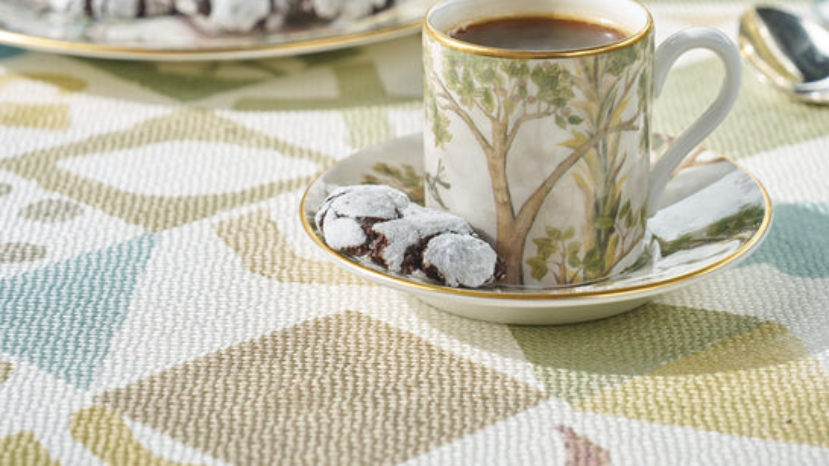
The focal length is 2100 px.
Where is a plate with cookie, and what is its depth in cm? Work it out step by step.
Location: (468, 261)
Edges: (304, 229), (755, 243)
Span in the image = sqrt((755 - 304)**2 + (243 - 229)**2) = 451 px
Actual span ~ 11.1 cm
Depth = focal length * actual span / span in the image = 2100 * 11.1 / 451 = 51.7 cm
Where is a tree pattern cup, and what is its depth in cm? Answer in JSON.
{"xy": [554, 126], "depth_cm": 51.2}
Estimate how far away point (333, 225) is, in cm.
51.4
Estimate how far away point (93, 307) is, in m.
0.520
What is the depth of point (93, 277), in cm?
53.2
